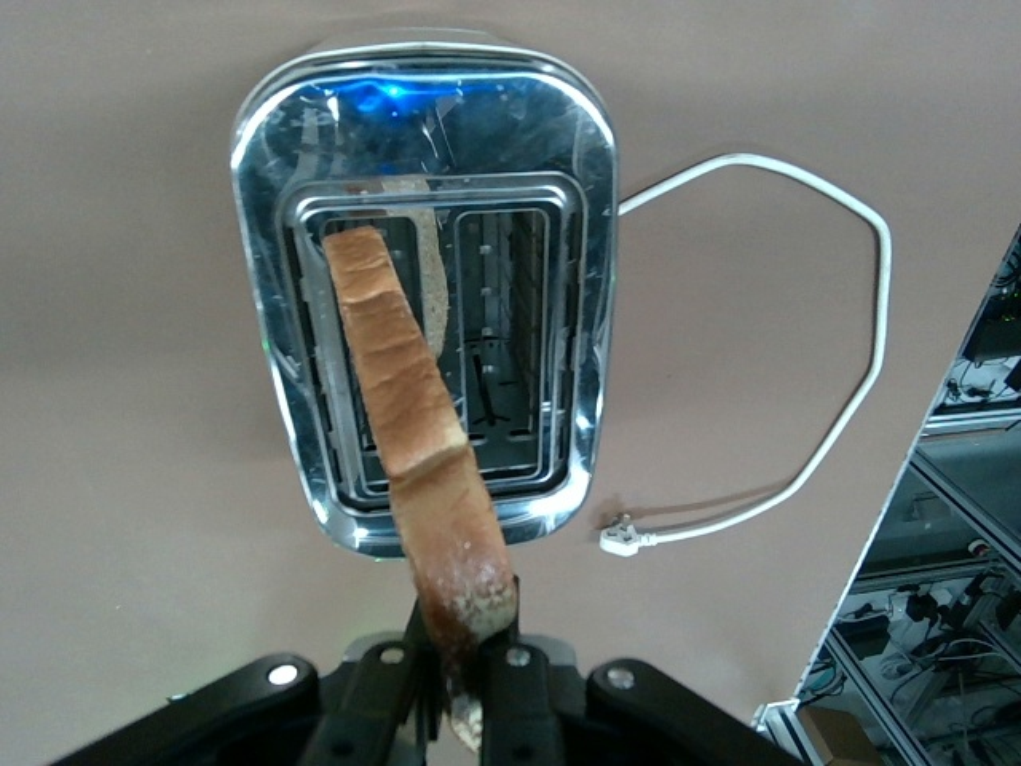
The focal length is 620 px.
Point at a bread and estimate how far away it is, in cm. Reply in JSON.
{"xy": [452, 538], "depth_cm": 12.3}
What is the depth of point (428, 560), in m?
0.12
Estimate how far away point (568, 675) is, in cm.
11.8
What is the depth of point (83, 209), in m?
0.38
